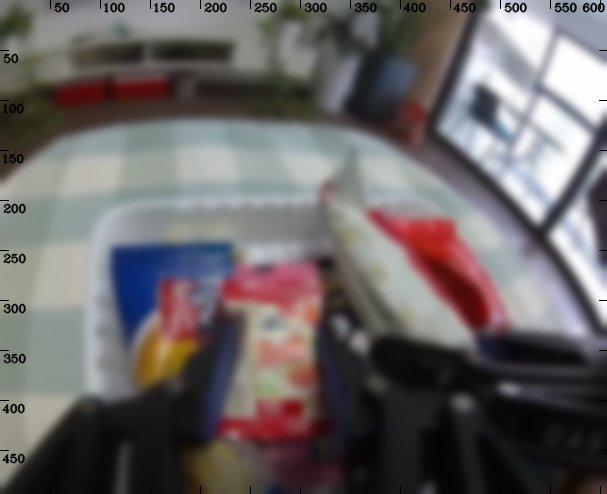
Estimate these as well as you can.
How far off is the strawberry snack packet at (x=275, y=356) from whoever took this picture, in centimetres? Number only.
10.9
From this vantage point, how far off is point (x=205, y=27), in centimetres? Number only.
141.0
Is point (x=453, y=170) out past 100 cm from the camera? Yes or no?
Yes.
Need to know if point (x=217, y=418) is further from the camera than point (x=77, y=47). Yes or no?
No.
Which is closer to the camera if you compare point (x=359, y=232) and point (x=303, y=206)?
point (x=359, y=232)
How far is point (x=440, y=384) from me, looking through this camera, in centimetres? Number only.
9.9
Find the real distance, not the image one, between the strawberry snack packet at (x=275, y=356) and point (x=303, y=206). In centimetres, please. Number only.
12.2
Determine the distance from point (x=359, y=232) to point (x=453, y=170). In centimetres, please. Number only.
220.0
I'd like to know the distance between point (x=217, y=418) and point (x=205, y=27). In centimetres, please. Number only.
205.9
